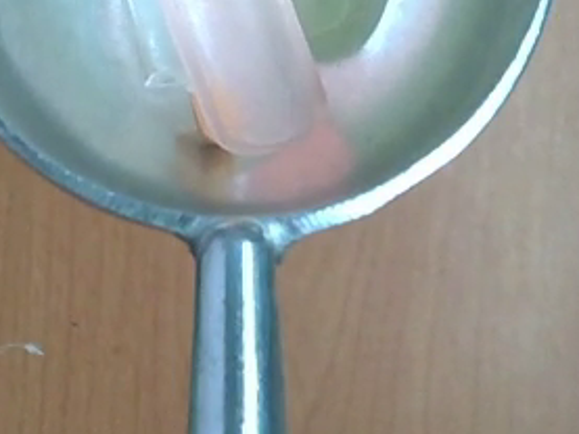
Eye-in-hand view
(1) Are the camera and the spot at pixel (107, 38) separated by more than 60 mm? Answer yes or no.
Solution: yes
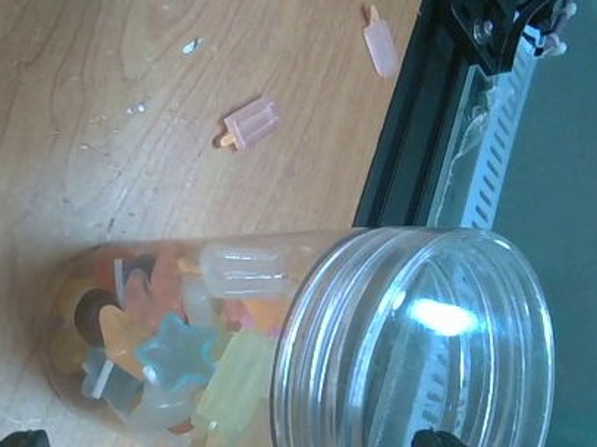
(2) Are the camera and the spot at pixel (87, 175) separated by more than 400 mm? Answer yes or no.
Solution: no
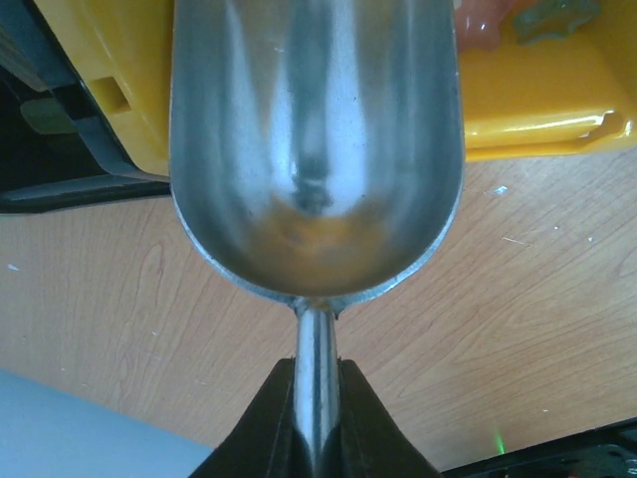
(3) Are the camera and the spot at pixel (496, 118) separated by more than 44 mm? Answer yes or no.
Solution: yes
